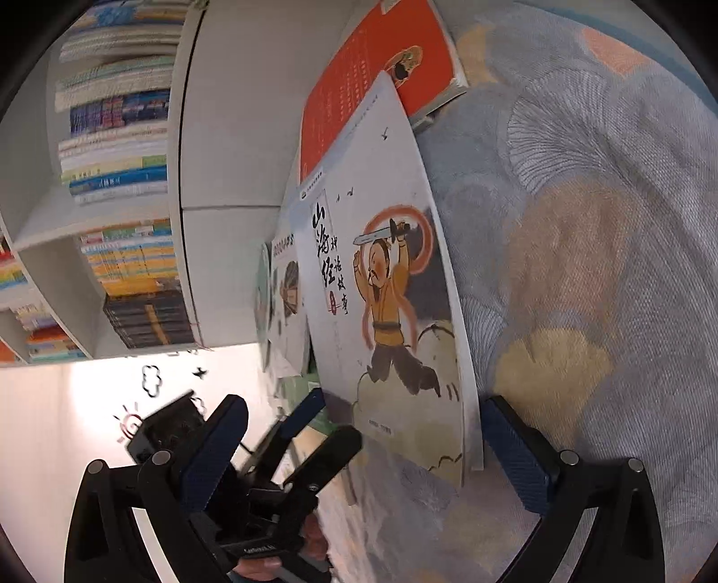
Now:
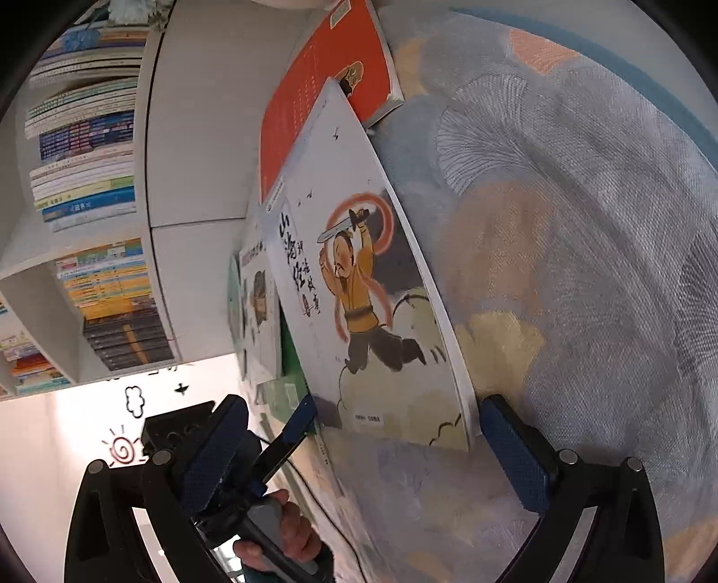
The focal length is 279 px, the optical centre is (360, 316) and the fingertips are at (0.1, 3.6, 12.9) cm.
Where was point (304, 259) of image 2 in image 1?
[337, 256]
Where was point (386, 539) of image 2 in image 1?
[395, 554]
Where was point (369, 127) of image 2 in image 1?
[428, 114]
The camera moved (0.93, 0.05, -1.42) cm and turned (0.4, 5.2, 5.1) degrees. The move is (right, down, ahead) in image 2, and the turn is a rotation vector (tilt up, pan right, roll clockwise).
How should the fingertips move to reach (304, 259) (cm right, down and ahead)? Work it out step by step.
Match in image 1: (337, 256)
Lens distortion: small
With the camera's turn undone = (337, 256) rotated by (-0.4, -5.2, -5.1) degrees = (306, 261)
Shift in x = 306 - 304 = 2 px, too small to triangulate
Depth by eye ≈ 18.7 cm
Right of the camera ≈ -3.9 cm
Down from the camera ≈ -3.9 cm
From the fingertips = (right, down, depth) - fingertips = (-3.9, -3.9, 18.7) - (0.1, 3.6, 12.9) = (-4.0, -7.5, 5.8) cm
Between the fingers? no
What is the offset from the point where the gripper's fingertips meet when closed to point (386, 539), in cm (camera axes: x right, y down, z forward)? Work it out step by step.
Match in image 1: (395, 554)
Lens distortion: too large to triangulate
Depth by eye ≈ 16.9 cm
Right of the camera ≈ 2.0 cm
Down from the camera ≈ 17.9 cm
From the fingertips = (right, down, depth) - fingertips = (2.0, 17.9, 16.9) - (0.1, 3.6, 12.9) = (1.9, 14.3, 4.0) cm
Between the fingers? no
